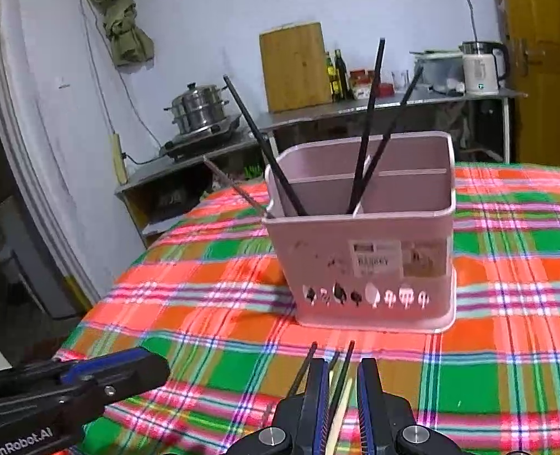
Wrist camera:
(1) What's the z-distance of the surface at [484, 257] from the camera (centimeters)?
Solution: About 30.4 centimeters.
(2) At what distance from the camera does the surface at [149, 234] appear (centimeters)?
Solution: That's 159.4 centimeters.
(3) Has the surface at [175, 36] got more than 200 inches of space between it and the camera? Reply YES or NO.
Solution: NO
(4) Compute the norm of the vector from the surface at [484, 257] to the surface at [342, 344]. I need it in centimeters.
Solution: ~17.7 centimeters
